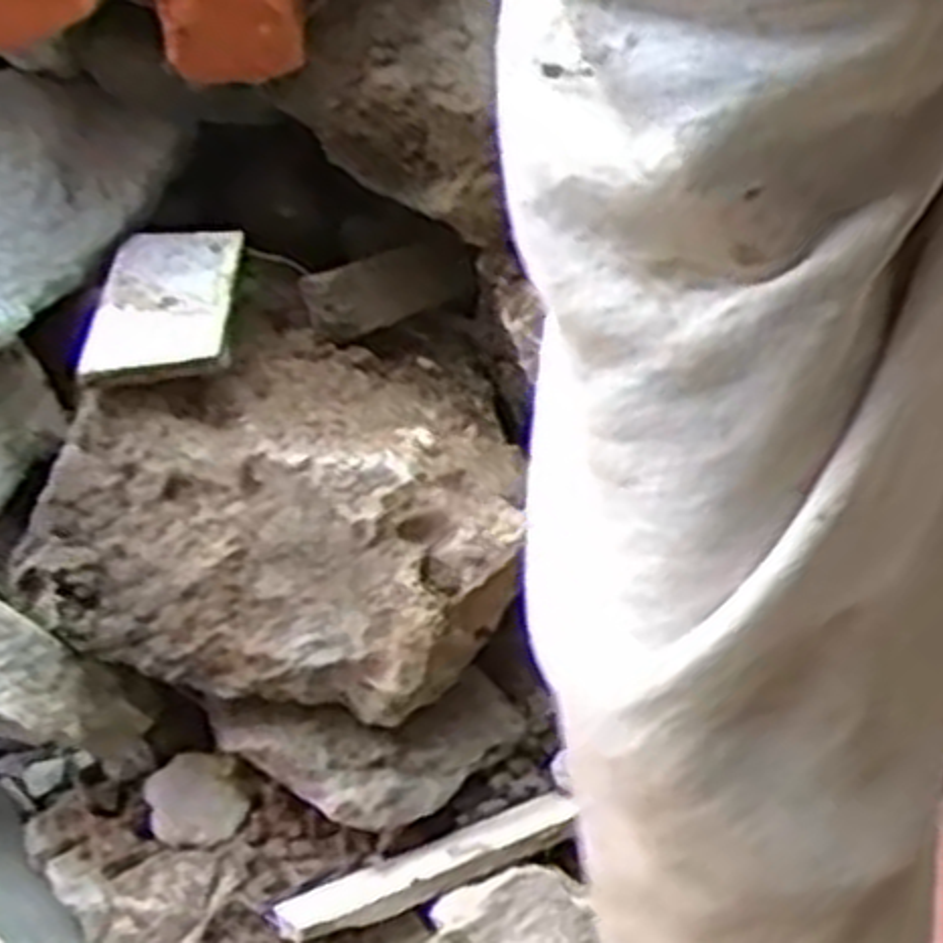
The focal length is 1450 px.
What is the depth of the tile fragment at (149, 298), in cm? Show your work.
Edge pixels: (77, 380), (242, 232)
Actual span ≈ 7.6 cm
Apparent span = sqrt((242 - 77)^2 + (380 - 232)^2) = 222 px
Distance = focal length * actual span / apparent span = 1450 * 7.6 / 222 = 49.6 cm
